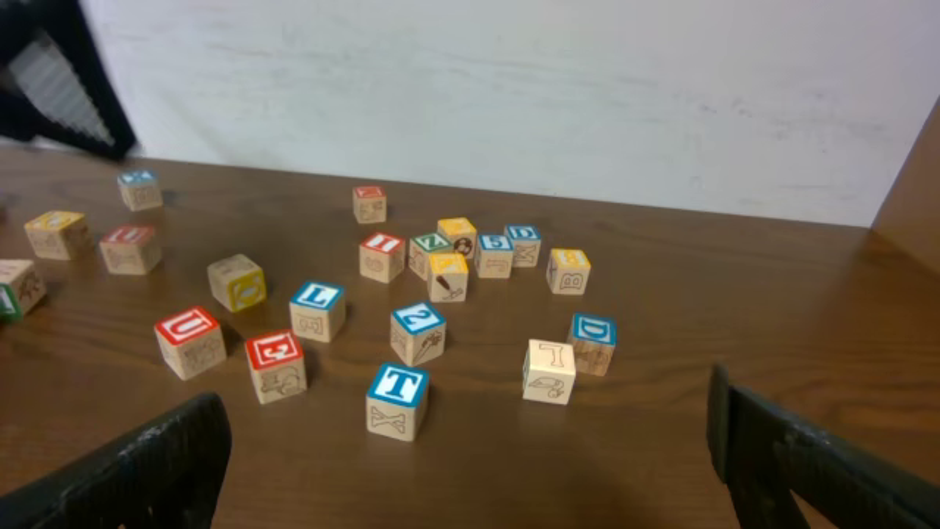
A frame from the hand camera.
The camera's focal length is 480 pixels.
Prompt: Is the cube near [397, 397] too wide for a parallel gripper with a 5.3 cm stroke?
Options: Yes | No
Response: No

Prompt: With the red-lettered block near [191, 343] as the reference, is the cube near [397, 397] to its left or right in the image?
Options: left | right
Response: right

